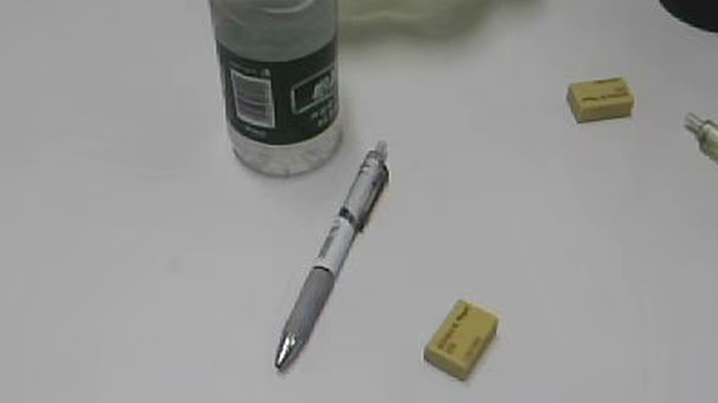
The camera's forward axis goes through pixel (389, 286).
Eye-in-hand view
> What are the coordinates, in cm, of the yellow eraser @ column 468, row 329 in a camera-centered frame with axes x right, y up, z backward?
(3.6, -2.2, -40.4)
